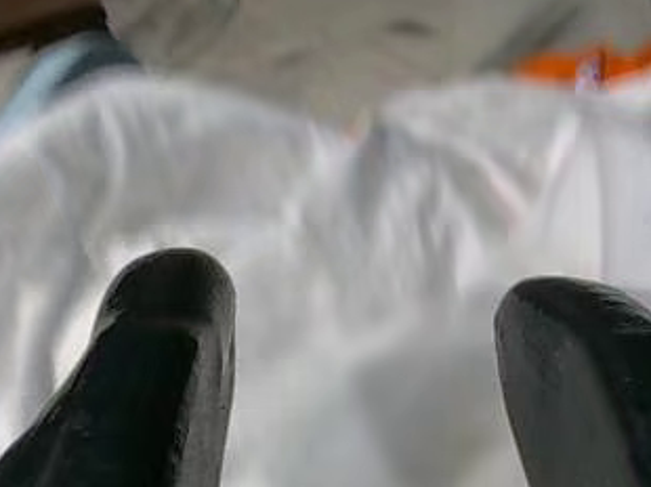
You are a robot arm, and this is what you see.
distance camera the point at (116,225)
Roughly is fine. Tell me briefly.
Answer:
The depth of the point at (116,225) is 9 inches.
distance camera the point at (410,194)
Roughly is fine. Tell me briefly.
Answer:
The depth of the point at (410,194) is 8 inches.
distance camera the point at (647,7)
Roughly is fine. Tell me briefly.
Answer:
The depth of the point at (647,7) is 49 inches.
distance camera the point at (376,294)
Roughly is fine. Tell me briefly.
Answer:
The depth of the point at (376,294) is 8 inches.
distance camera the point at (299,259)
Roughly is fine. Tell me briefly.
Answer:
The depth of the point at (299,259) is 8 inches.
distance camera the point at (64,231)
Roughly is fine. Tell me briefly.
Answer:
The depth of the point at (64,231) is 9 inches.
